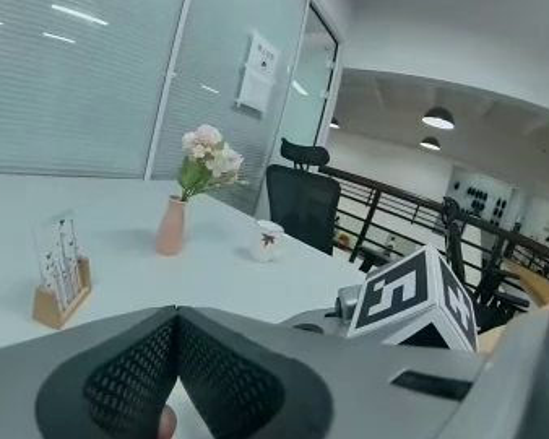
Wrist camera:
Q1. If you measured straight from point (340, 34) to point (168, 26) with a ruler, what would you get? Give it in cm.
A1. They're about 217 centimetres apart.

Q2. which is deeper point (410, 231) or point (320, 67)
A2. I think point (410, 231).

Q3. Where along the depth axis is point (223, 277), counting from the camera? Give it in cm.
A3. I'd estimate 54 centimetres.

